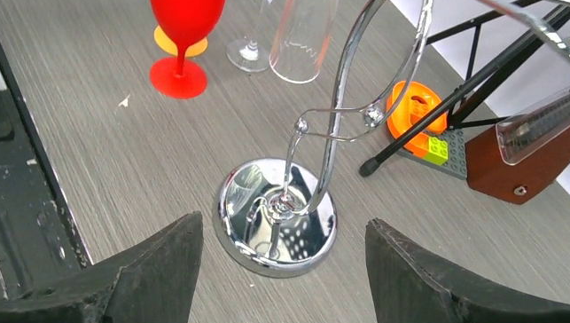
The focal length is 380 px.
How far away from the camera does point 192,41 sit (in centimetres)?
44.4

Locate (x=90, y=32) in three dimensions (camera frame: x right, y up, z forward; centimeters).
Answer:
(-26.1, 17.3, 52.3)

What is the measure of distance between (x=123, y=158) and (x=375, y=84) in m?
0.421

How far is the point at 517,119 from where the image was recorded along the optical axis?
21.84 inches

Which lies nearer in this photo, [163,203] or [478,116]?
[163,203]

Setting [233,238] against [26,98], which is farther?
[26,98]

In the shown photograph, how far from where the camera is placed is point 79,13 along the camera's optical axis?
535 millimetres

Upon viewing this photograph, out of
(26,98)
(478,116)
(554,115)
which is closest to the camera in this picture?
(26,98)

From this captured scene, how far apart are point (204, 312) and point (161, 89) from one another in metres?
0.289

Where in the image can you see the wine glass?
(248, 52)

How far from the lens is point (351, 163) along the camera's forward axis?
1.757 feet

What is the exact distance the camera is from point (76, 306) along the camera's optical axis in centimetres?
6.2

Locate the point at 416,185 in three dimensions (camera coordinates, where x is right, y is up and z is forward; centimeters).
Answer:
(19.0, -3.4, 55.2)

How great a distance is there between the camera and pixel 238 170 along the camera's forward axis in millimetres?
451

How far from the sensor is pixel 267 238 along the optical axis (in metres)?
0.411

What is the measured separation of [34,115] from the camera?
16.86 inches

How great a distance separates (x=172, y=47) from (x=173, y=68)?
0.044 metres

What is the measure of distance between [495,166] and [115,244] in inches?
20.05
